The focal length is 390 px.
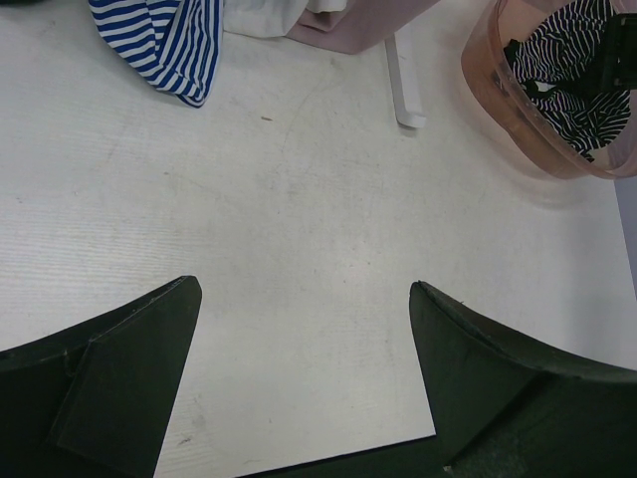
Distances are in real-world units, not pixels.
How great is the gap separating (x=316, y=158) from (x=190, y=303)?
32.1 centimetres

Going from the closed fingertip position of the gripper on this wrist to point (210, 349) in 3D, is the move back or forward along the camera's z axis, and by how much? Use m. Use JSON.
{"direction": "forward", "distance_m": 0.201}

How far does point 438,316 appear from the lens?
0.373 ft

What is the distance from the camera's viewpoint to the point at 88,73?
1.124 ft

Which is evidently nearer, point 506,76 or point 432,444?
point 432,444

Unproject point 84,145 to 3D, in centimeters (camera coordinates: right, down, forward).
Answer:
(-19.9, -8.3, 33.1)

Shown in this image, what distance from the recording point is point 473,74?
0.519 meters

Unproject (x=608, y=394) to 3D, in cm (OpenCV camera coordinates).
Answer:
(3.6, 1.9, 4.7)

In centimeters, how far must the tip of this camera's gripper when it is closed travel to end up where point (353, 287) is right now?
28.7

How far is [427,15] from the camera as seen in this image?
57.4 centimetres

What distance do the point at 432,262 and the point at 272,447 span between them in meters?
0.281

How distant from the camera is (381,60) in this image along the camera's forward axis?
513 mm

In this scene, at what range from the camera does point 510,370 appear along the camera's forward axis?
7.2cm

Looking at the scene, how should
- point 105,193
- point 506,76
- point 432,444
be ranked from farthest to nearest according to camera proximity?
point 506,76 → point 432,444 → point 105,193

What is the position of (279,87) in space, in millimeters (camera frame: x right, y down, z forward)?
(-41, -173, 432)

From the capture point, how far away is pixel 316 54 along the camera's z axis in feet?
1.522

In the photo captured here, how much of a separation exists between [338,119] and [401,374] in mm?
302

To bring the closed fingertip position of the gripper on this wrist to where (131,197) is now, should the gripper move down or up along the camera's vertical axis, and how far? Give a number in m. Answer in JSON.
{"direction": "up", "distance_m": 0.057}

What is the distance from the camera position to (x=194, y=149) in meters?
0.375

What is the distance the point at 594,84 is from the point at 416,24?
0.345m

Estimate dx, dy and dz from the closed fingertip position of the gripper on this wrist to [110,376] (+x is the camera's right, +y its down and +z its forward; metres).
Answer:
(-0.041, 0.013, -0.062)

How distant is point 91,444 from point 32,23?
39.0 cm

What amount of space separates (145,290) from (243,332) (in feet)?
0.310

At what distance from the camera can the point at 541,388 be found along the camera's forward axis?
2.40 inches

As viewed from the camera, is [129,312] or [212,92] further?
[212,92]

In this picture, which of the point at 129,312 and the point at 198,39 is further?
the point at 198,39

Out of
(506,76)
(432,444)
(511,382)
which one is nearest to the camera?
(511,382)
